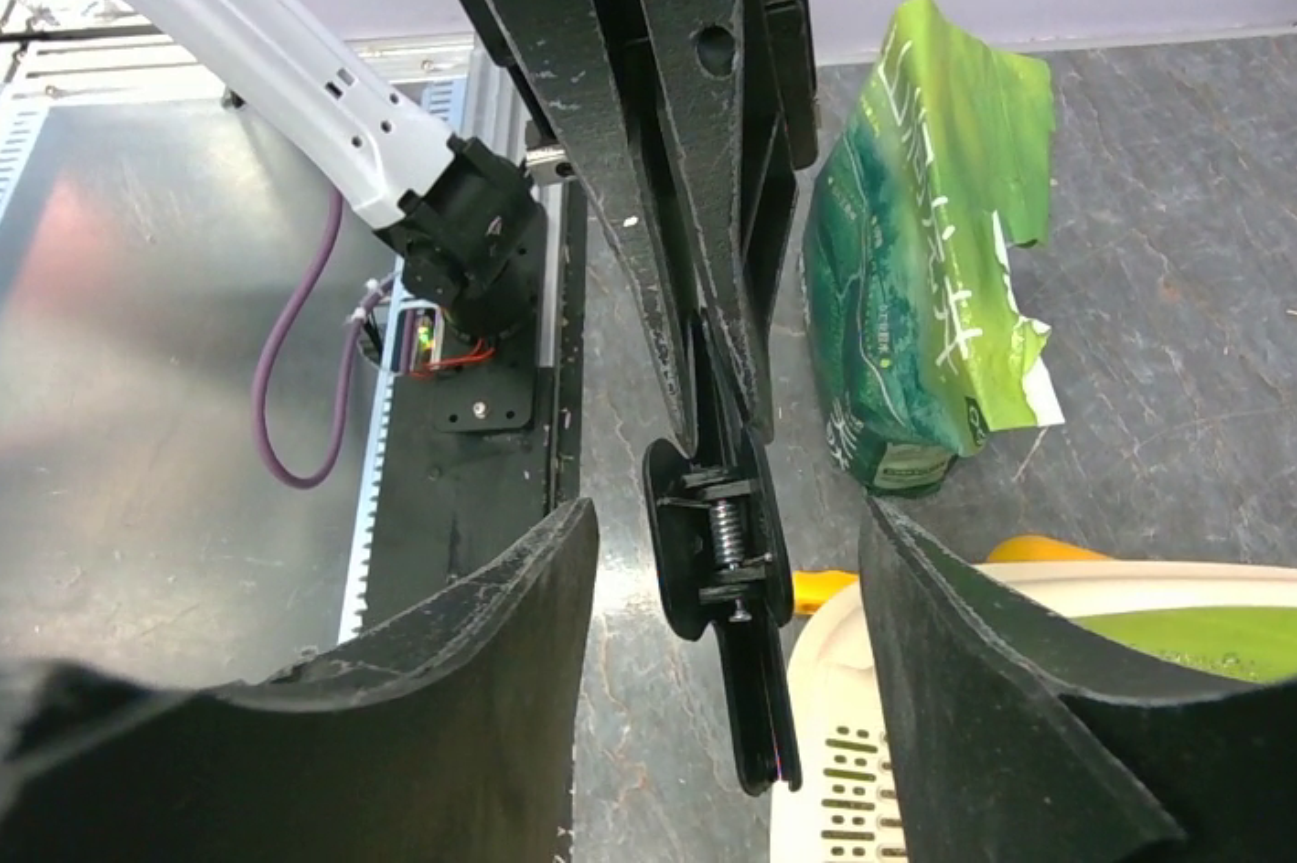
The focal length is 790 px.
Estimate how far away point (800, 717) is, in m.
0.38
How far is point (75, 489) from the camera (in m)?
0.54
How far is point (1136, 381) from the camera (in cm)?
55.4
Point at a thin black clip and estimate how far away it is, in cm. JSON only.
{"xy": [721, 556], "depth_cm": 14.5}
